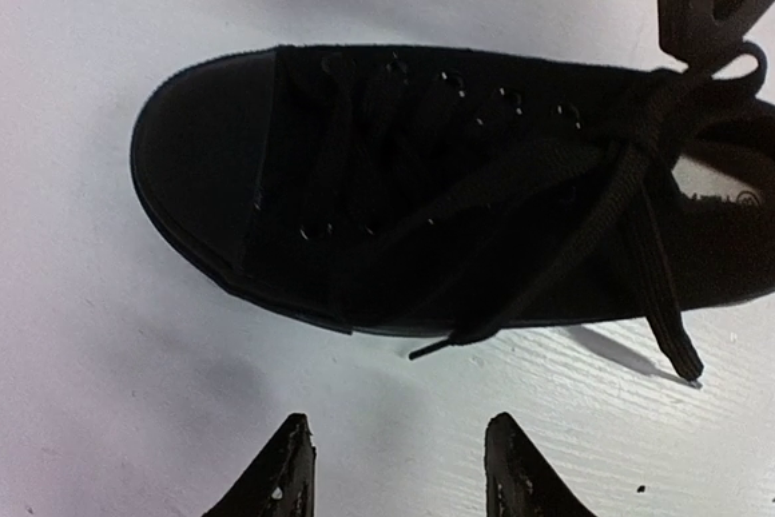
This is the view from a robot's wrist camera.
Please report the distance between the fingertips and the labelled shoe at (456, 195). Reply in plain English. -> Distance from the fingertips to the labelled shoe at (456, 195): 55 mm.
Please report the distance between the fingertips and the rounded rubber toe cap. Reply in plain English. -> Distance from the fingertips to the rounded rubber toe cap: 98 mm.
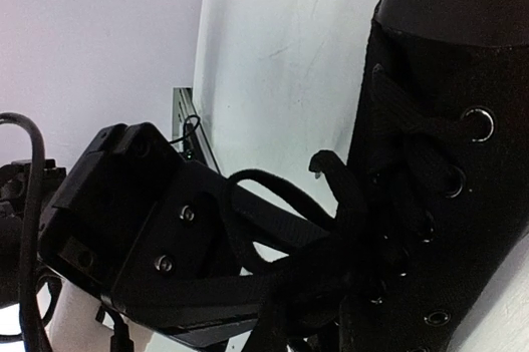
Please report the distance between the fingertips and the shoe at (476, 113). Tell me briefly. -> Distance from the fingertips to the shoe at (476, 113): 69 mm.
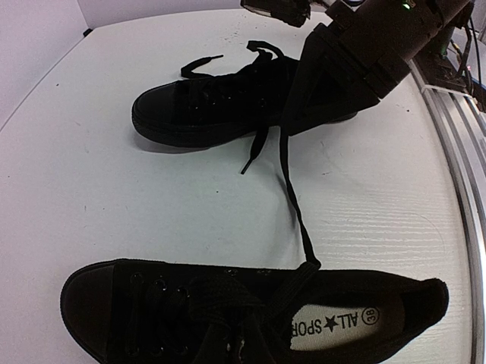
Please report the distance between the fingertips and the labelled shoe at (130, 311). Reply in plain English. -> Distance from the fingertips to the labelled shoe at (130, 311): 82 mm.
